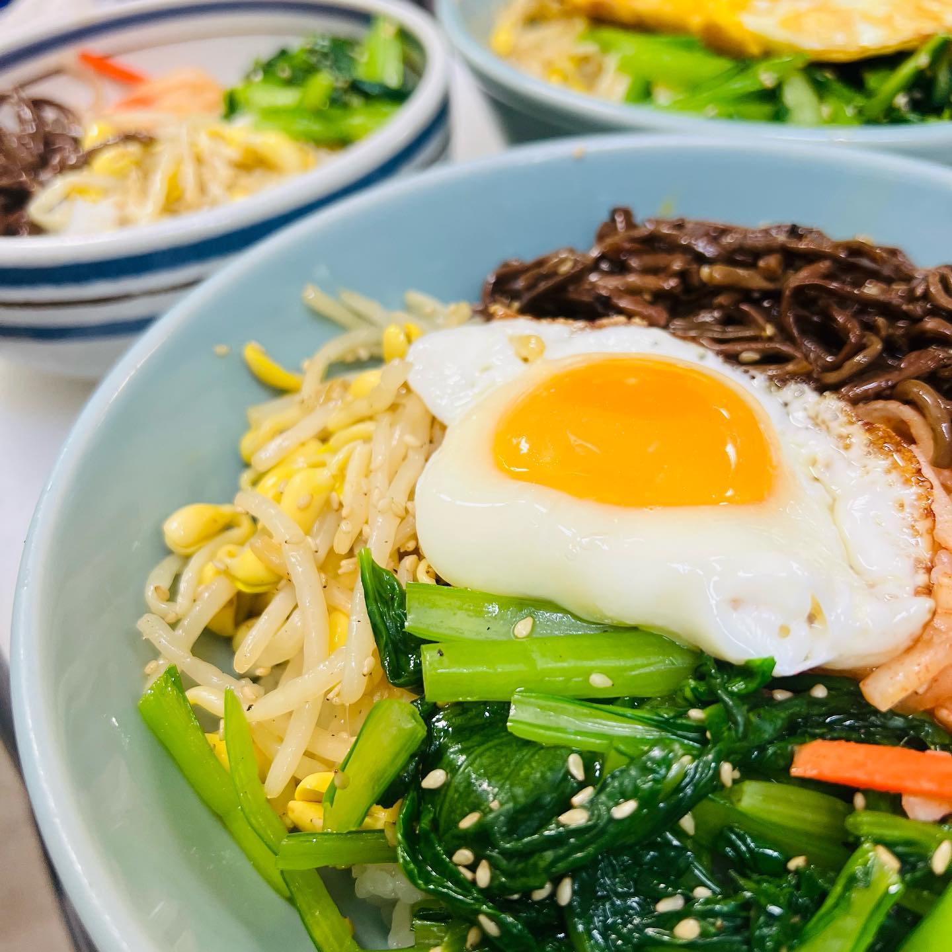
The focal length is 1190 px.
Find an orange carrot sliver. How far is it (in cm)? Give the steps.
Pixel: (112, 69)
Opposite edges: (79, 54), (143, 82)
Size in pixels = sqrt((143 - 79)**2 + (82 - 54)**2) = 70 px
True size ~ 2.0 cm
Depth = focal length * true size / size in pixels = 1190 * 2.0 / 70 = 34.0 cm
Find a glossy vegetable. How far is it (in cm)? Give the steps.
Pixel: (557, 666)
Opposite edges: (424, 672), (694, 661)
Size in pixels = sqrt((694 - 424)**2 + (672 - 661)**2) = 270 px
True size ~ 4.0 cm
Depth = focal length * true size / size in pixels = 1190 * 4.0 / 270 = 17.6 cm
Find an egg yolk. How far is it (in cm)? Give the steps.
Pixel: (638, 435)
Opposite edges: (497, 426), (771, 447)
Size in pixels = sqrt((771 - 497)**2 + (447 - 426)**2) = 275 px
True size ~ 4.4 cm
Depth = focal length * true size / size in pixels = 1190 * 4.4 / 275 = 19.0 cm
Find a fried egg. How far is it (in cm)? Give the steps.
Pixel: (670, 494)
Opposite edges: (411, 384), (925, 582)
Size in pixels = sqrt((925 - 411)**2 + (582 - 384)**2) = 551 px
True size ~ 8.7 cm
Depth = focal length * true size / size in pixels = 1190 * 8.7 / 551 = 18.8 cm
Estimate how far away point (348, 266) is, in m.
0.240
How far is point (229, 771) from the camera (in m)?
0.185
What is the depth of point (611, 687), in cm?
17.4
